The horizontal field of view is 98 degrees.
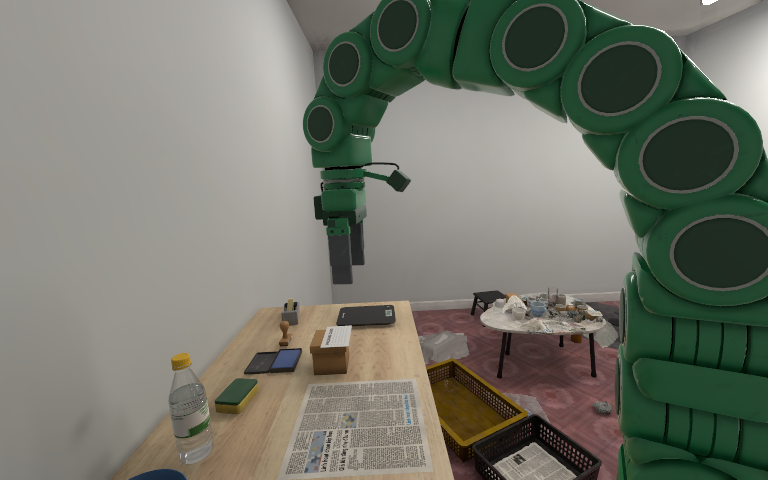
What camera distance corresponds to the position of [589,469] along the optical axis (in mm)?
1476

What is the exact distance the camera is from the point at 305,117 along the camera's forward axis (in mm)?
472

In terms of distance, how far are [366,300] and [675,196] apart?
3.396m

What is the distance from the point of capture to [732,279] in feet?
0.860

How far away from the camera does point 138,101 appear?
0.772 metres

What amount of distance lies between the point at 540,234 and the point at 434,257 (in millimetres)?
1122

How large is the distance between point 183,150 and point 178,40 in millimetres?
311

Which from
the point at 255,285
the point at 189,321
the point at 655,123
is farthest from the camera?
the point at 255,285

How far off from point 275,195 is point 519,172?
2.533 meters

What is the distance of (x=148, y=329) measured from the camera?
2.523 ft

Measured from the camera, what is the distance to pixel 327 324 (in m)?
1.264

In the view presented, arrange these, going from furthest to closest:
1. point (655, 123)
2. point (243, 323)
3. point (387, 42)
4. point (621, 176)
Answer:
point (243, 323) → point (387, 42) → point (621, 176) → point (655, 123)

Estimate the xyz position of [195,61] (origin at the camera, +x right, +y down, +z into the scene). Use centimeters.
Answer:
(-57.9, -54.9, 103.0)

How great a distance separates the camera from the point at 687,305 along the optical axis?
28.6 cm

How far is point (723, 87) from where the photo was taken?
9.296ft

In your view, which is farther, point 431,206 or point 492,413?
point 431,206

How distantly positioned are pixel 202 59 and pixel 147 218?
0.603m

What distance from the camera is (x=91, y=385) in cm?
61.4

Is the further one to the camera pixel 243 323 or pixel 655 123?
pixel 243 323

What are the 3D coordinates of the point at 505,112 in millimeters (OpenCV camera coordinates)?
(1175, -1233, 3241)

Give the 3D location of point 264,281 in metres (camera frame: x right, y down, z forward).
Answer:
(-0.549, 0.191, 1.541)

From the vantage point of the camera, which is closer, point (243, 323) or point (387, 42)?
point (387, 42)

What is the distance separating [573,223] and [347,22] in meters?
2.834
